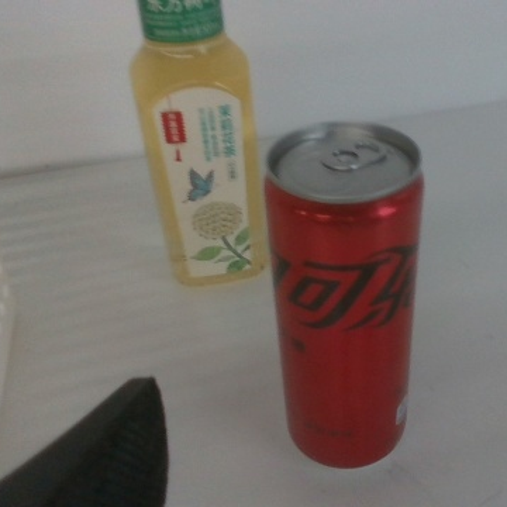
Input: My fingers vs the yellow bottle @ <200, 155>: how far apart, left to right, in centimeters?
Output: left: 7.2 cm
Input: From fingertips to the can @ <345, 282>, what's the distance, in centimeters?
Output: approximately 10.2 cm
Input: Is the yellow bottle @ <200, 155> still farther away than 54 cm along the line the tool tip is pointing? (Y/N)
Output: N
